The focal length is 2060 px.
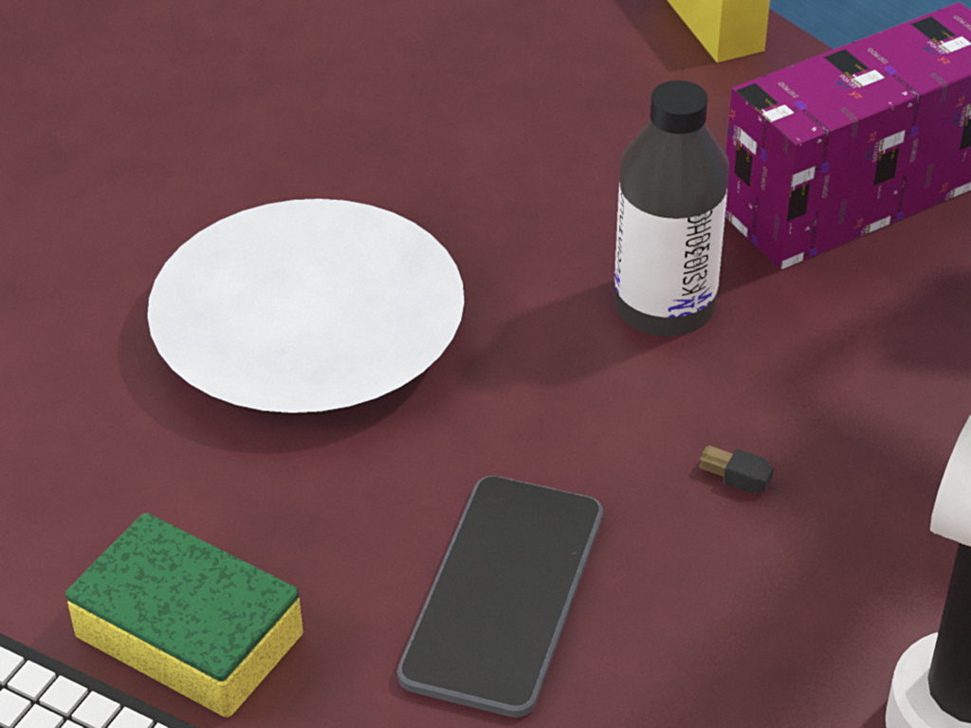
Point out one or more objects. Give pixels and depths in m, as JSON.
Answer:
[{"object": "phone", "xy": [502, 596], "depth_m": 1.026}, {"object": "box", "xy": [852, 137], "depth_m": 1.170}]

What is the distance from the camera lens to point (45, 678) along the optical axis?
981mm

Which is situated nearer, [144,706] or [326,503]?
[144,706]

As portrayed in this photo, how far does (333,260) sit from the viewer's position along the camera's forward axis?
3.980 ft

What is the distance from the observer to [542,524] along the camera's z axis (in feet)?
3.478

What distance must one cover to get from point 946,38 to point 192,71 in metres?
0.487

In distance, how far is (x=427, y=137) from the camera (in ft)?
4.281

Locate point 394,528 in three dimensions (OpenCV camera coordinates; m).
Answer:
(-0.047, 0.085, 1.070)

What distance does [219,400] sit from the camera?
113.8 cm

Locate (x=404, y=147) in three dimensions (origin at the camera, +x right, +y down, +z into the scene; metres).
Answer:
(-0.051, -0.136, 1.298)

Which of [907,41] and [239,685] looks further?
[907,41]

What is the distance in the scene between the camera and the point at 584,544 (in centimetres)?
105.0

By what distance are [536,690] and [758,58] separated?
0.544m

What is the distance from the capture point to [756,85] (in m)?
1.185

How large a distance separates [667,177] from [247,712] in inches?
14.09

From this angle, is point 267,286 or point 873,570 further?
point 267,286

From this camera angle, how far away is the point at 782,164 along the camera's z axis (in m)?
1.166

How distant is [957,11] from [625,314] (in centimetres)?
28.0
